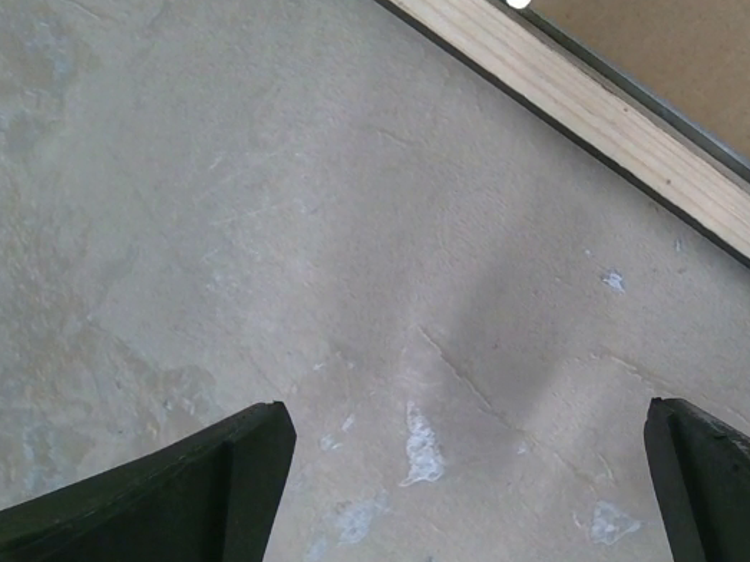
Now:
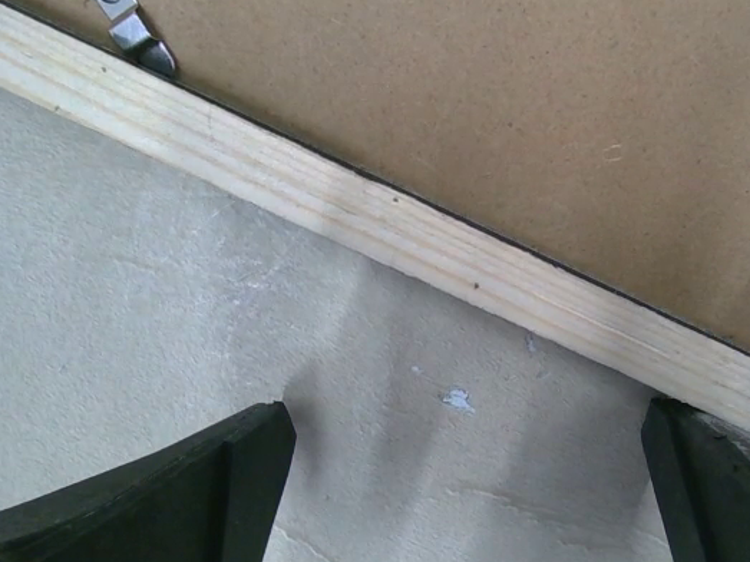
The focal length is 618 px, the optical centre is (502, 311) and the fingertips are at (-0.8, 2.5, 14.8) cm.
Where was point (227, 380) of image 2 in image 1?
[440, 239]
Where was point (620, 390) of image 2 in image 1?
[737, 293]
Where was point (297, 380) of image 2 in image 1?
[495, 246]
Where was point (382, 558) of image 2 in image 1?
[526, 403]
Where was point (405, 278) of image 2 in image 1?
[608, 172]
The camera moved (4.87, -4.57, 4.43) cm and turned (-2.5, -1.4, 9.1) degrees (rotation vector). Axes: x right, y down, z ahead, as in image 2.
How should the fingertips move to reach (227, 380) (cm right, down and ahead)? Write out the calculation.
Match in image 1: (440, 239)
Lens distortion: small
With the camera's turn undone = (440, 239) rotated by (2.5, 1.4, -9.1) degrees = (442, 221)
Disparity in x = 442 - 227 = 215 px
Pixels from centre = 442 - 502 = -60 px
Depth = (focal length * move right - pixels from centre * move ahead) / disparity = (618 * 4.87 - (-60) * 4.43) / 215 = (3009.66 - (-265.8)) / 215 = 3275.46 / 215 = 15.2 cm
Right of the camera = (x - centre x) * depth / focal length = (227 - 502) * 15.2 / 618 = -6.8 cm
Down from the camera = (y - centre y) * depth / focal length = (380 - 311) * 15.2 / 618 = 1.7 cm
Offset = (right, down, depth) - fingertips = (-6.8, 1.7, 15.2) - (-0.8, 2.5, 14.8) = (-6.0, -0.8, 0.4) cm
Between the fingers? no
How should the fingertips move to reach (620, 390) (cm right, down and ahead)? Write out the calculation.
Match in image 1: (737, 293)
Lens distortion: small
With the camera's turn undone = (737, 293) rotated by (2.5, 1.4, -9.1) degrees = (747, 227)
Disparity in y = 227 - 390 = -163 px
Pixels from centre = 227 - 311 = -84 px
Depth = (focal length * move down - pixels from centre * move ahead) / disparity = (618 * (-4.57) - (-84) * 4.43) / (-163) = (-2824.26 - (-372.12)) / (-163) = -2452.14 / (-163) = 15.0 cm
Right of the camera = (x - centre x) * depth / focal length = (620 - 502) * 15.0 / 618 = 2.9 cm
Down from the camera = (y - centre y) * depth / focal length = (390 - 311) * 15.0 / 618 = 1.9 cm
Offset = (right, down, depth) - fingertips = (2.9, 1.9, 15.0) - (-0.8, 2.5, 14.8) = (3.7, -0.6, 0.2) cm
Between the fingers? maybe
